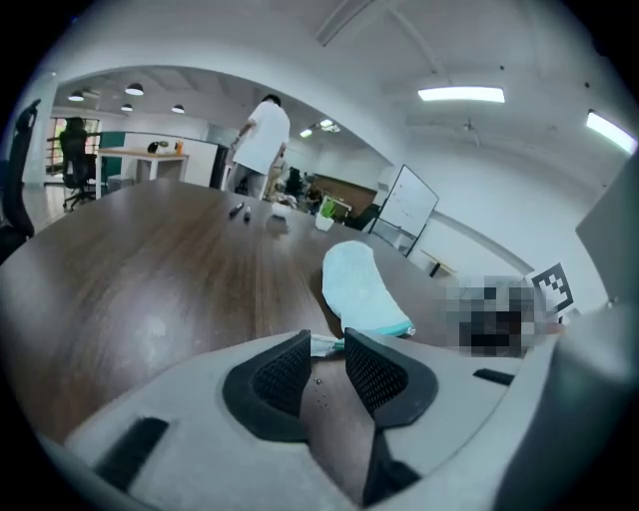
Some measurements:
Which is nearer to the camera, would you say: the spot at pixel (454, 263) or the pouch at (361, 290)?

the pouch at (361, 290)

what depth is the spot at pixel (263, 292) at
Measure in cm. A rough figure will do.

19 cm

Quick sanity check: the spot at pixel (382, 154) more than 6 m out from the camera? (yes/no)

no

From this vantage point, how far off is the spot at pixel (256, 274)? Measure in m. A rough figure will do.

0.21 m

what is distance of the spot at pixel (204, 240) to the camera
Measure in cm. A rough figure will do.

22 cm

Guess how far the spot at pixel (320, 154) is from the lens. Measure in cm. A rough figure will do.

585 cm

